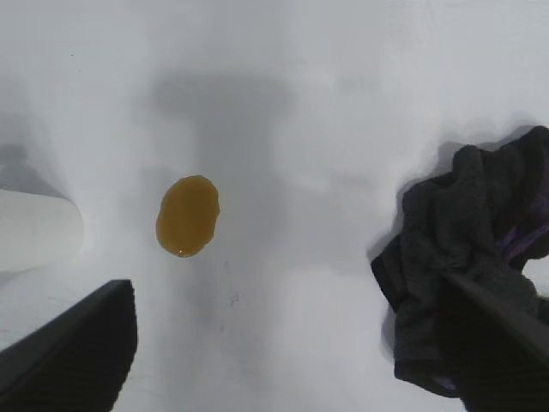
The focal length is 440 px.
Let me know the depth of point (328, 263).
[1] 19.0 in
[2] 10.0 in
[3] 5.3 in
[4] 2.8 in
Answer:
2
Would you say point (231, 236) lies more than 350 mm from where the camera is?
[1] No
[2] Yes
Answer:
1
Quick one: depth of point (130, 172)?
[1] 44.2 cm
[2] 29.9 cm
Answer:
2
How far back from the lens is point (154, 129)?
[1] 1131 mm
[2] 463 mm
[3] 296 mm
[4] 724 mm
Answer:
3
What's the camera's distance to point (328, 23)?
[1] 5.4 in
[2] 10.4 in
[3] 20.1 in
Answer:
2
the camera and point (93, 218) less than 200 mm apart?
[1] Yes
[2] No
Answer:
2
